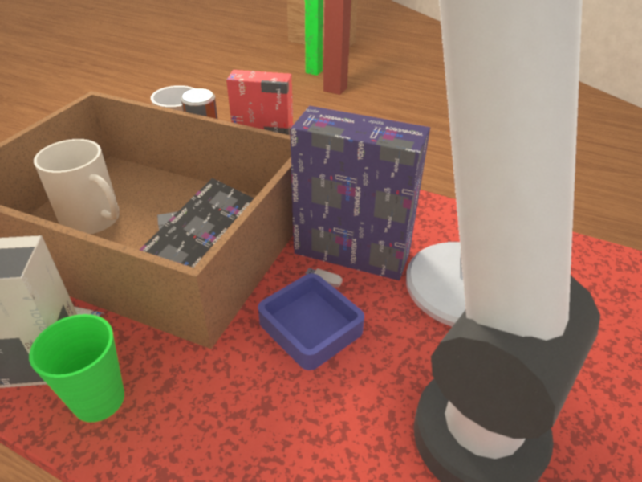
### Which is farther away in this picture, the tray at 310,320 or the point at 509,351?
tray at 310,320

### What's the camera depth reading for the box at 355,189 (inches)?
24.6

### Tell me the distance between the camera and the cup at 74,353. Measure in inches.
21.2

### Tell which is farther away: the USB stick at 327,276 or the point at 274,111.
point at 274,111

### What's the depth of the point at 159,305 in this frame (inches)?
23.3

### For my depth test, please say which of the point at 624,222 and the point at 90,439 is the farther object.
point at 624,222

